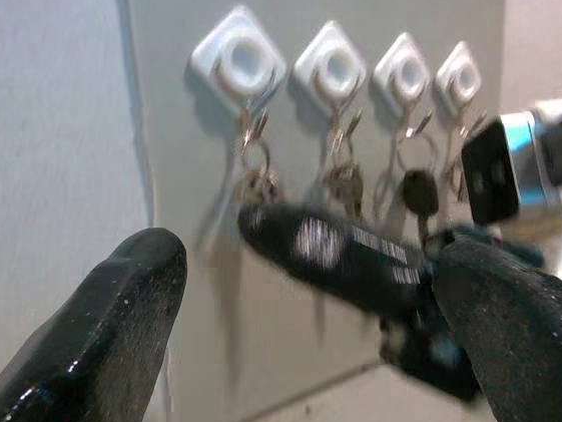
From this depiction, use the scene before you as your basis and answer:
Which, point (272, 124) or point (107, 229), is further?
point (272, 124)

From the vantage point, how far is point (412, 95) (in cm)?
27.7

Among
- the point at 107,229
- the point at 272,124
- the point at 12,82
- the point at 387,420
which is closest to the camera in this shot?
the point at 12,82

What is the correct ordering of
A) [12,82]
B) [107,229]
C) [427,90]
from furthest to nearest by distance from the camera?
[427,90], [107,229], [12,82]

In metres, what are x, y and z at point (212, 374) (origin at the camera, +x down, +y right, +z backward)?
(0.094, -0.039, -0.232)

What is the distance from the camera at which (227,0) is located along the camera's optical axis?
20.4 centimetres

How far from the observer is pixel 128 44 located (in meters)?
0.186

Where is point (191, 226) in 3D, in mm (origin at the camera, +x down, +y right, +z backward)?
(8, -46, -211)

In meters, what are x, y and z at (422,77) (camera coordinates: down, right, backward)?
(-0.092, 0.097, -0.280)

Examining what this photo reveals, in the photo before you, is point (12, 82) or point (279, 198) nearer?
point (12, 82)

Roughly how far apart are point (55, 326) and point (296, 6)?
21.4cm

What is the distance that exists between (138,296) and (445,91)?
0.953ft

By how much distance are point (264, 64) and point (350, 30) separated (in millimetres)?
70

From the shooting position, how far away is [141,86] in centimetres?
19.1

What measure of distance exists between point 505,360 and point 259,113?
0.175m

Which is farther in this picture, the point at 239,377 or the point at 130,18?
the point at 239,377

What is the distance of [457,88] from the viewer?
0.302 metres

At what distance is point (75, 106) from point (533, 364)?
188 millimetres

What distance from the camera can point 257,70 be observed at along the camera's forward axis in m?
0.211

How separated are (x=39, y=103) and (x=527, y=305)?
0.188 m

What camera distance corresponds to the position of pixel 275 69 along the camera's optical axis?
0.218m

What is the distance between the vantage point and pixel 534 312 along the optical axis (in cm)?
6.8

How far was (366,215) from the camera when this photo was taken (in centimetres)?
27.8
